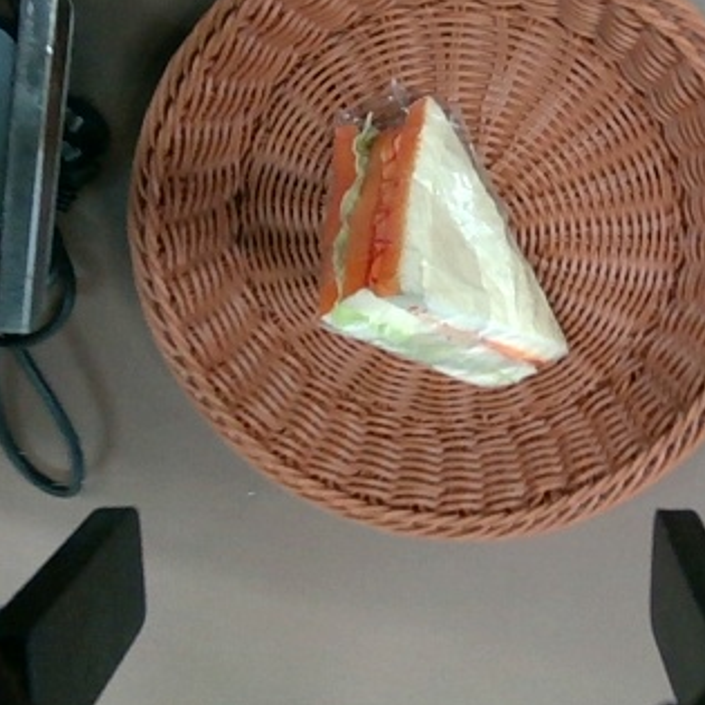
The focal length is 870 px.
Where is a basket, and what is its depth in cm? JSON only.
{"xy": [605, 104], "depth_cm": 40.1}
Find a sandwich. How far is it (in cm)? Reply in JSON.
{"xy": [426, 278], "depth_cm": 32.5}
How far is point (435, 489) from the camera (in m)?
0.437
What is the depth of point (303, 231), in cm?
42.8
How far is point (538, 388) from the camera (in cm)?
44.7
